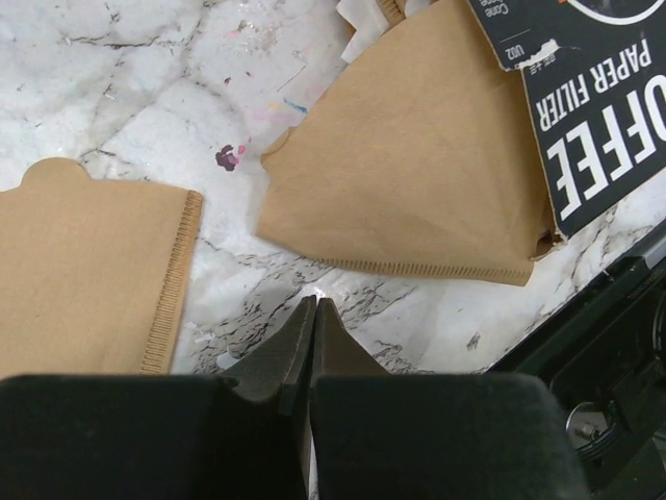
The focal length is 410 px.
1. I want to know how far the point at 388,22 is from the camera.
160 millimetres
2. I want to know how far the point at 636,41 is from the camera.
162 millimetres
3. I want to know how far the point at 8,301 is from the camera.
129 millimetres
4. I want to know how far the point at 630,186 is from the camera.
163 millimetres
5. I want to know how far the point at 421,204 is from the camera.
152 millimetres
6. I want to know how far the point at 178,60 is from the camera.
150 millimetres
